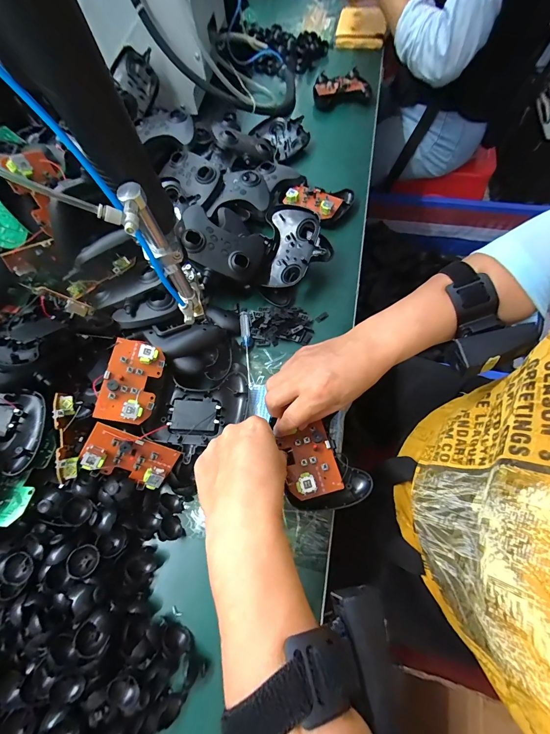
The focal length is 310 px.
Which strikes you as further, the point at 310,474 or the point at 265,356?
the point at 265,356

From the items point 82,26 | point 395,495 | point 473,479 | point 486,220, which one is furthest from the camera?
point 486,220

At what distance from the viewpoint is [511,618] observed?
0.542ft

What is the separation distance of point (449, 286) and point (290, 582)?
282 mm

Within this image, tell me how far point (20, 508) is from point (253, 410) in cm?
24.9

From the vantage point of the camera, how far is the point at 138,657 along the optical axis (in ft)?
0.927

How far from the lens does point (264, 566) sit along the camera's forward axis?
19.1 cm

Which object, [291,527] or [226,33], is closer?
[291,527]

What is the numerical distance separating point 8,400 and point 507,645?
0.472m

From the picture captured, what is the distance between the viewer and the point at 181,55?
1.855ft

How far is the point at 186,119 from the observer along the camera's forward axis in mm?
518

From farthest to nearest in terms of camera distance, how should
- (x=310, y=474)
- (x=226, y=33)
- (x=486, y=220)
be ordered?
(x=486, y=220) → (x=226, y=33) → (x=310, y=474)

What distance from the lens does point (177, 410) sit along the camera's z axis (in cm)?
36.1

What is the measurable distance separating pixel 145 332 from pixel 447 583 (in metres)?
0.397

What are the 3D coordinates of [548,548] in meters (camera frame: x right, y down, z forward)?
(0.148, 0.099, 0.166)

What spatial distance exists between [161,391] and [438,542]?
329 millimetres

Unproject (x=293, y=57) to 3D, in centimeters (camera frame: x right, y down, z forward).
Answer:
(4.3, -72.6, 72.0)

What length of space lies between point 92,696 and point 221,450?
24.1cm

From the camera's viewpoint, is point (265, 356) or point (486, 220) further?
point (486, 220)

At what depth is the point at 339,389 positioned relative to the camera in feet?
0.933

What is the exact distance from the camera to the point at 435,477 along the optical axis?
1.062 ft

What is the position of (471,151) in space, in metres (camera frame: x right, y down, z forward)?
(0.563, -0.618, 0.879)

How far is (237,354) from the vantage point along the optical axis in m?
0.421
